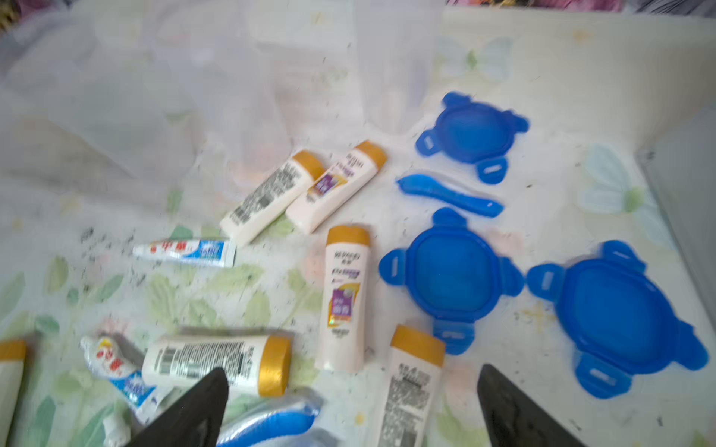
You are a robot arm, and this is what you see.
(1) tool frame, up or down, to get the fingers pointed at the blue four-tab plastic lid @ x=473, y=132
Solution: It's up in the gripper's frame.
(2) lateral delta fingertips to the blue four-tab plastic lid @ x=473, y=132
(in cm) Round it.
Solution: 14 cm to the right or so.
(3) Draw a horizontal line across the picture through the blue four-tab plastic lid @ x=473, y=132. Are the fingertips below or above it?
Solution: In the picture, the fingertips are below the blue four-tab plastic lid @ x=473, y=132.
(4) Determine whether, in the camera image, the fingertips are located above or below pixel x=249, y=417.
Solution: In the camera image, the fingertips are above pixel x=249, y=417.
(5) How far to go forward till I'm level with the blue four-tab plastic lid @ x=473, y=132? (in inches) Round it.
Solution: Estimated 10 in.
